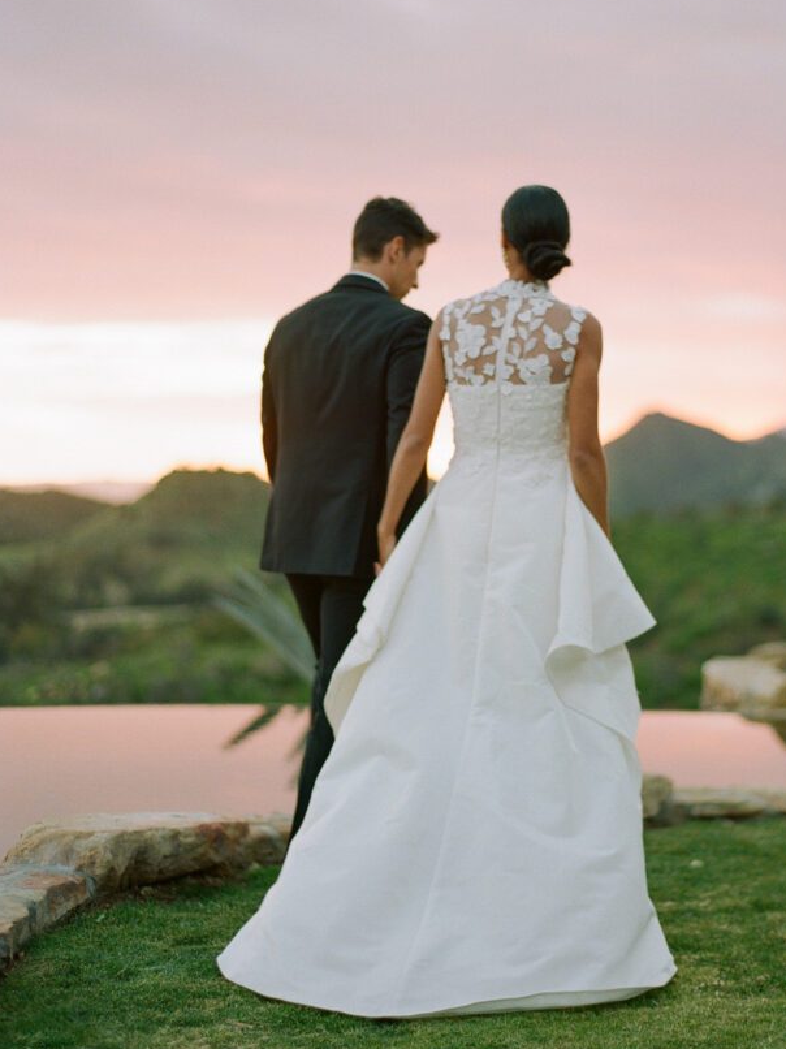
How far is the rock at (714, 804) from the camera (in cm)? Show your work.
Edge pixels: (672, 804), (768, 804)
Physical size: about 36.2 cm
Size in pixels = 768 - 672 = 96 px
Focal length: about 1310 px
Depth = focal length * physical size / size in pixels = 1310 * 36.2 / 96 = 494.0 cm
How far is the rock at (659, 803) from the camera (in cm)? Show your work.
Edge pixels: (658, 776), (656, 824)
Physical size: about 17.7 cm
Size in pixels = sqrt((658 - 656)^2 + (824 - 776)^2) = 48 px
Depth = focal length * physical size / size in pixels = 1310 * 17.7 / 48 = 483.1 cm
